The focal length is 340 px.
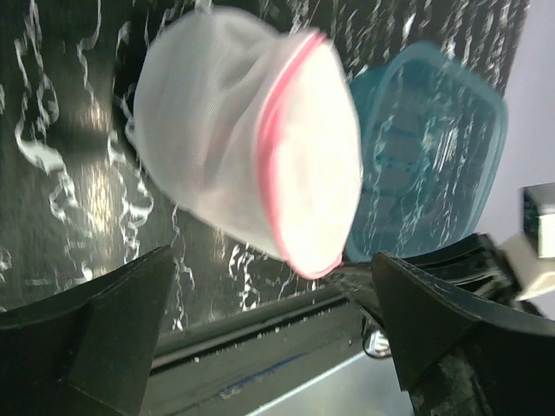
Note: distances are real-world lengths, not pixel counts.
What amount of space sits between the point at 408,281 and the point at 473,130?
2.104ft

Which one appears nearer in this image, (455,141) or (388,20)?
(388,20)

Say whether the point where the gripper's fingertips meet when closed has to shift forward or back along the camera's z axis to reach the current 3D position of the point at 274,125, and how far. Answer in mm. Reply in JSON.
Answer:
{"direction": "forward", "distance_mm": 26}

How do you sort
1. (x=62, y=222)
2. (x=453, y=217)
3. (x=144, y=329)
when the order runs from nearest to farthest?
(x=144, y=329), (x=62, y=222), (x=453, y=217)

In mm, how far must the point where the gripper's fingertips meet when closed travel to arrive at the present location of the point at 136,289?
60

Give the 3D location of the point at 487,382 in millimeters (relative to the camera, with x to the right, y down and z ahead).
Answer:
(42, 35, 68)

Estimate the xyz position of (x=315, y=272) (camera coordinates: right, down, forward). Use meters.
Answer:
(0.026, 0.044, 0.242)

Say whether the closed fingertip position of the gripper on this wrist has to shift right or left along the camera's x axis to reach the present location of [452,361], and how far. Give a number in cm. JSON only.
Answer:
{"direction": "right", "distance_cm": 4.4}

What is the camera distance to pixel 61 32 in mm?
217

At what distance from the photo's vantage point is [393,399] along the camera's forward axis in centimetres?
76.3

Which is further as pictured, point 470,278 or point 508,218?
point 508,218

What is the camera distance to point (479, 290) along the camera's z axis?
0.226 meters

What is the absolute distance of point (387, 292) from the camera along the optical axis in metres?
0.129

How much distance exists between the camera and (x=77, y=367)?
78mm

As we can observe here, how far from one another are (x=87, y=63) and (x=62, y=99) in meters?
0.030

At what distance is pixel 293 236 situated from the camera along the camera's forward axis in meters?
0.208

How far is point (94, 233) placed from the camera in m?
0.265

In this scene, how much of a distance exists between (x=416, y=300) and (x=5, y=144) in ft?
0.836

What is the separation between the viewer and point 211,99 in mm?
194

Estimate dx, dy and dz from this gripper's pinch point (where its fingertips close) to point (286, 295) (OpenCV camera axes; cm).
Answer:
(1.2, 8.9, 28.3)

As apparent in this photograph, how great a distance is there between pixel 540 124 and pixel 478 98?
0.320 m

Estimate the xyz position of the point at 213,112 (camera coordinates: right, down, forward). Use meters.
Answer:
(-0.037, -0.057, 0.193)

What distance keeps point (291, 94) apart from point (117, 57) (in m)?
0.145

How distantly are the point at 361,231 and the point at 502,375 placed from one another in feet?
1.438

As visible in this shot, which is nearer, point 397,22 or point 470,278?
point 470,278

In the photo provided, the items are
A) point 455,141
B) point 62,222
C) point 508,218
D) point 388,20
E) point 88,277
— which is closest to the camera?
point 62,222

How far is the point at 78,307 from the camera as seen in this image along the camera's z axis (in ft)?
0.263
